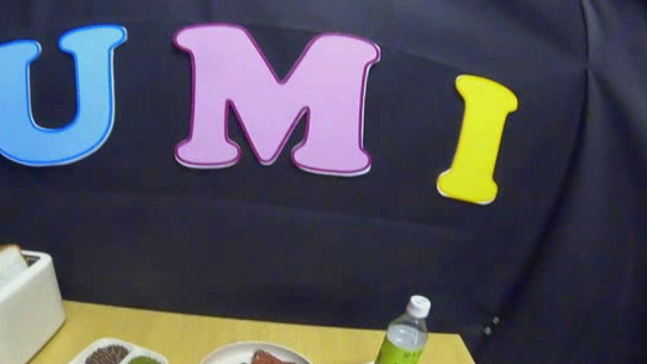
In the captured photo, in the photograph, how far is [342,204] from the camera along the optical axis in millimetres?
739

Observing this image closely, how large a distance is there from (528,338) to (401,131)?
62.4 cm

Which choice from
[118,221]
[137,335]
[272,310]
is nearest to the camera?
[137,335]

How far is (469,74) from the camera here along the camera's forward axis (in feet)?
2.34

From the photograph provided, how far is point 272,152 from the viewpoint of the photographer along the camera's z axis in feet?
2.27

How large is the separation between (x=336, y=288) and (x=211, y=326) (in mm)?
271

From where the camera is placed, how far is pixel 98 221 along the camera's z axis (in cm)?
67.0

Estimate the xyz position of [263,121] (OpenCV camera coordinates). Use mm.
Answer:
(-98, -123, 678)

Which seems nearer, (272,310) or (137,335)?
(137,335)

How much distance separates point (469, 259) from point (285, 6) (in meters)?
0.67

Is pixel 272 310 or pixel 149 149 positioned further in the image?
pixel 272 310

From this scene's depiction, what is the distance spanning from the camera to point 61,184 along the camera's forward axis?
639 millimetres

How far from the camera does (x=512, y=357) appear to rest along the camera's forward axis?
0.83m

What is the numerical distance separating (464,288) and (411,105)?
1.525 ft

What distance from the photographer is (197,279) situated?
0.73m

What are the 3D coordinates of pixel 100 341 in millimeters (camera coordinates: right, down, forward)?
(-386, 314, 549)

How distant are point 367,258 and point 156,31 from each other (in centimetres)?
62.5

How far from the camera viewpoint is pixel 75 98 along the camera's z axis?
0.61m

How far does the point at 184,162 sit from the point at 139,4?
36.0 cm

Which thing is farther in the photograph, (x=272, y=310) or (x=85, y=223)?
(x=272, y=310)

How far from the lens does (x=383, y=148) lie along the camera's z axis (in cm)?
72.5

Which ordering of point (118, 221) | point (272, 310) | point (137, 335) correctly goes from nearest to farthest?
point (137, 335) < point (118, 221) < point (272, 310)

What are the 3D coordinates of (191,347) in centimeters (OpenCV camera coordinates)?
(-22.7, 33.6, 60.4)
